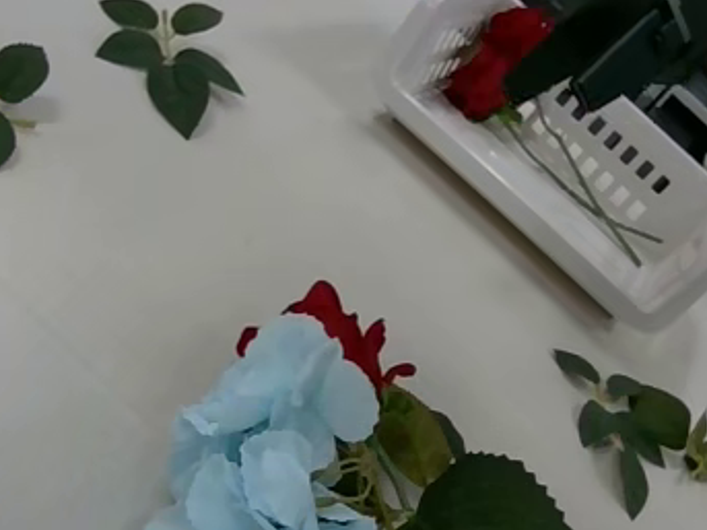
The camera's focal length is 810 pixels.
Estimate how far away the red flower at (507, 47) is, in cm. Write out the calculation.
Actual size ≈ 13.6 cm
Endpoints: (462, 111), (536, 9)
Apparent size = √((536 - 462)² + (111 - 9)²) = 126 px
Depth = focal length × actual size / apparent size = 810 × 13.6 / 126 = 87.4 cm
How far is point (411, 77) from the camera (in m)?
0.79
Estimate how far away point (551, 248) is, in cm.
74.8
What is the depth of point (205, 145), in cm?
57.5
